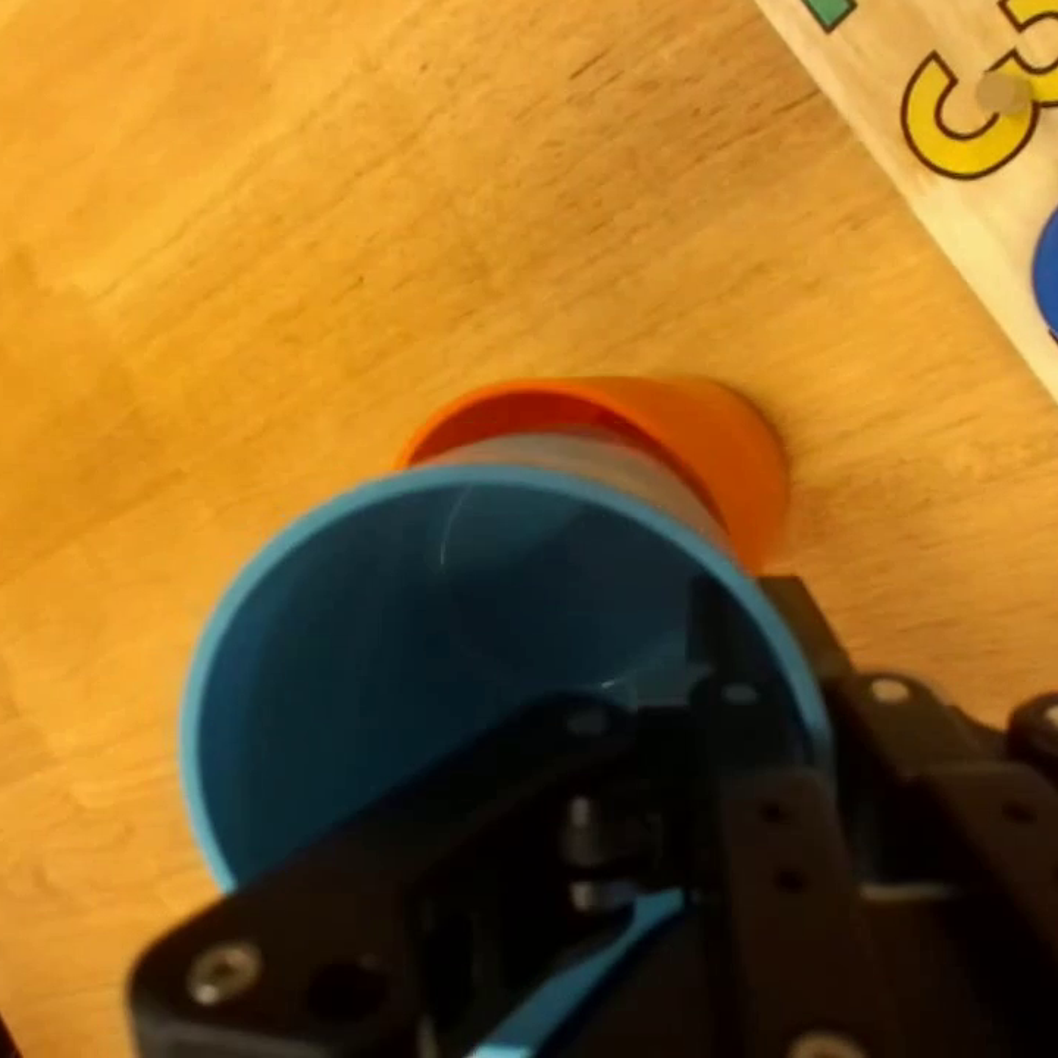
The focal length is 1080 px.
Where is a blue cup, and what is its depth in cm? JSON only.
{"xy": [472, 592], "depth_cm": 19.7}
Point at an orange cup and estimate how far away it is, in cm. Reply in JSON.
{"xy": [675, 416], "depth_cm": 20.5}
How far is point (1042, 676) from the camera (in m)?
0.255
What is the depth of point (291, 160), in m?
0.312
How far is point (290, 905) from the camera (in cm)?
9.0
